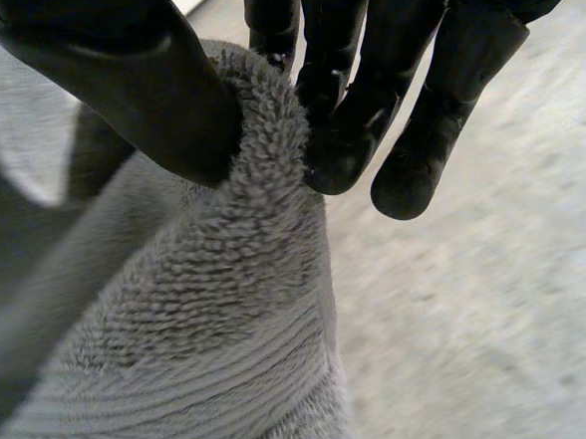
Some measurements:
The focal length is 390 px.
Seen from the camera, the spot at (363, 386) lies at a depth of 52 centimetres.
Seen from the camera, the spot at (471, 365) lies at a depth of 51 centimetres.
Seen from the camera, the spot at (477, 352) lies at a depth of 51 centimetres.
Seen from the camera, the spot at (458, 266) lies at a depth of 56 centimetres.
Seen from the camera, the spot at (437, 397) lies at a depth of 50 centimetres.
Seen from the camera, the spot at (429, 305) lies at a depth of 55 centimetres.
